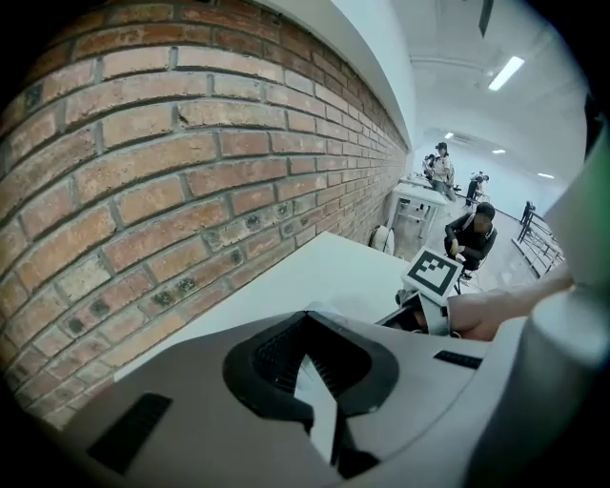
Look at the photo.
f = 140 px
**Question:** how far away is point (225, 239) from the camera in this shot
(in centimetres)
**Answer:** 28.6

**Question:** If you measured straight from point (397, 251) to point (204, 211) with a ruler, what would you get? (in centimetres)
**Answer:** 216.7

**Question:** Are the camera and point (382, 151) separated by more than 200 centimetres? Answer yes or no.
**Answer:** No

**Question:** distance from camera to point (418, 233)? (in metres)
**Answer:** 2.125

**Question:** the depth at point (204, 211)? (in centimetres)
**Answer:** 23.4

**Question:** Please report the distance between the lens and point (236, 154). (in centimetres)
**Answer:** 24.2

